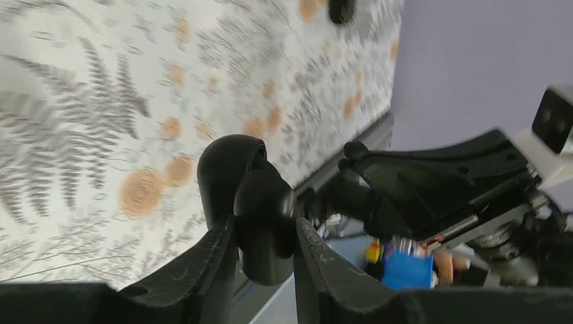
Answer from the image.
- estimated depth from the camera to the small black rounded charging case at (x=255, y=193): 12.3 centimetres.
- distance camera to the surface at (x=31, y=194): 20.9 centimetres.
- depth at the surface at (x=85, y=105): 22.6 centimetres.
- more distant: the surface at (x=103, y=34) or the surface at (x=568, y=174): The surface at (x=568, y=174).
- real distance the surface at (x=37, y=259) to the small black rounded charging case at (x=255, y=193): 18.6 centimetres.
